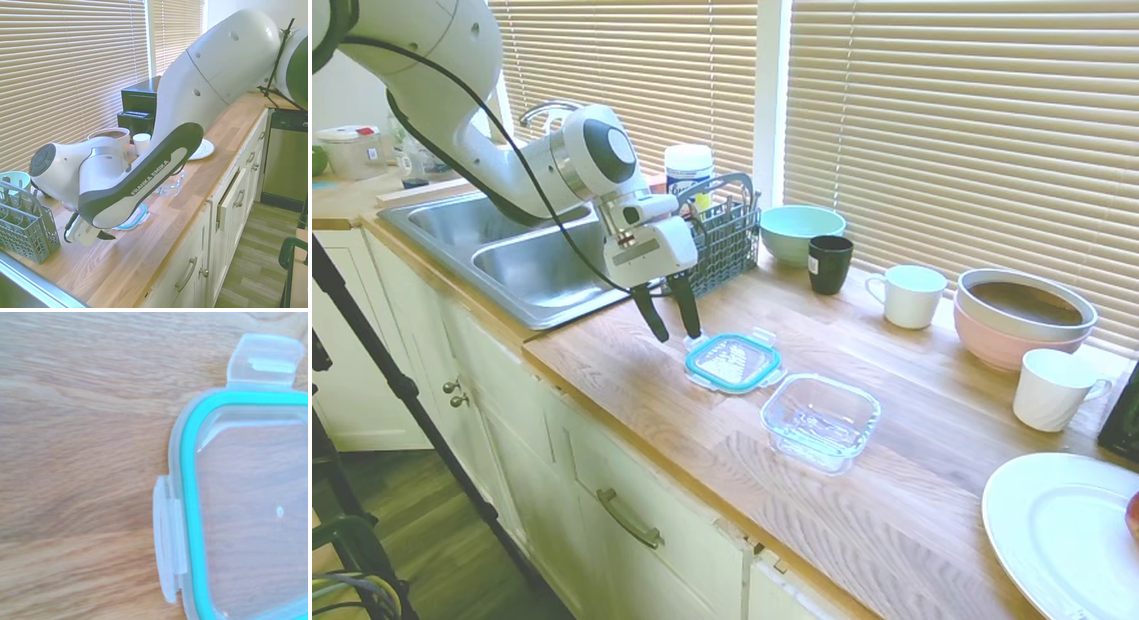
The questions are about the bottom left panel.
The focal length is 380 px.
the depth at the lid @ (x=255, y=511)?
around 20.6 centimeters
For this image, is pixel (x=14, y=393) less than 8 centimeters away from the camera? (Y/N)
N
how far away is the lid @ (x=255, y=511) from pixel (x=14, y=393)
around 13.3 centimeters
Check whether the distance from the camera to pixel (x=186, y=465) exceeds 13 centimeters. (Y/N)
Y
What's the depth of pixel (x=112, y=569) in this frame?
around 15.7 centimeters
Estimate the camera's range to pixel (x=85, y=591).
around 14.9 centimeters
What is the distance between pixel (x=97, y=474) and pixel (x=186, y=465), measured point to point?
around 4.1 centimeters
At what distance from the camera does pixel (x=97, y=474) appear?
around 15.7 centimeters
